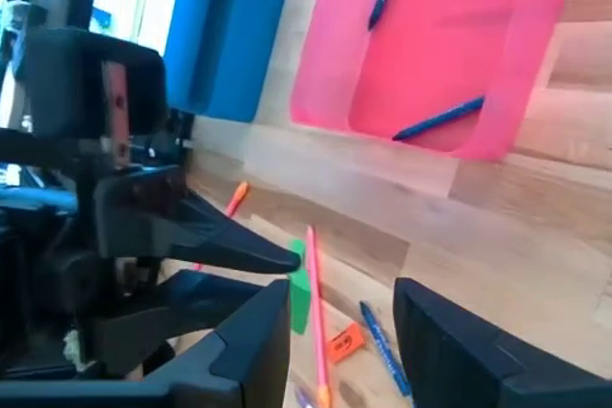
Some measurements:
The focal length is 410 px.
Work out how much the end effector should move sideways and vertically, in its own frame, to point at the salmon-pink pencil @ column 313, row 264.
0.004 metres to the left, then 0.137 metres down
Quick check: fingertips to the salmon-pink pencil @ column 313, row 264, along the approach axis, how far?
0.300 metres
